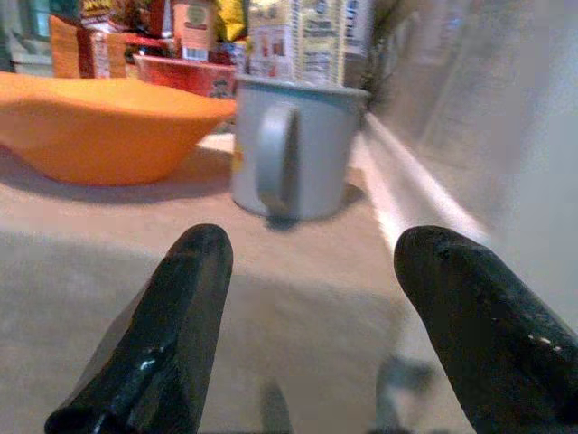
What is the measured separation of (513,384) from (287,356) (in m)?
0.131

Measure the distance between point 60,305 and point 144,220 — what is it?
5.9cm

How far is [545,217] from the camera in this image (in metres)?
0.137

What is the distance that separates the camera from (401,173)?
28.5 cm

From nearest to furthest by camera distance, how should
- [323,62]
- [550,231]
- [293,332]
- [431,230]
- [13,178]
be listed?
1. [431,230]
2. [550,231]
3. [293,332]
4. [13,178]
5. [323,62]

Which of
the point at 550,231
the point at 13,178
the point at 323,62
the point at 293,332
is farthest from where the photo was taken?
the point at 323,62

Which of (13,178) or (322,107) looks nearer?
(322,107)

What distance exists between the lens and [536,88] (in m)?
0.132

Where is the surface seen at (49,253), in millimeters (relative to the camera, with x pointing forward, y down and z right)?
(176, 20, -115)

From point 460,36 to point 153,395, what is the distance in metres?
0.245

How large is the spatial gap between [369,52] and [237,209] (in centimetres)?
44.8

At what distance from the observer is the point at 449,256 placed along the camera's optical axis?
8.0cm

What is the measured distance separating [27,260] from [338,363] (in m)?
0.158

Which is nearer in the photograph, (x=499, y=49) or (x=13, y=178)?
(x=499, y=49)

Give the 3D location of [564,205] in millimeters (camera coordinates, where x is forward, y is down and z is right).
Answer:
(135, -2, 100)

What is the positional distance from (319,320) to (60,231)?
13.2 centimetres

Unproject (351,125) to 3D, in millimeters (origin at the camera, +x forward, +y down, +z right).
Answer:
(213, -50, 36)

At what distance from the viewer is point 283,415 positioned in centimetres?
19.8

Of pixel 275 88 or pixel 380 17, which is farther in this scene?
pixel 380 17

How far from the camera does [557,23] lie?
126 millimetres

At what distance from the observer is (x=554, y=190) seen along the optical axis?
0.436ft

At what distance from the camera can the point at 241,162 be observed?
0.725 feet

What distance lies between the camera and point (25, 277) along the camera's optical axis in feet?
0.602
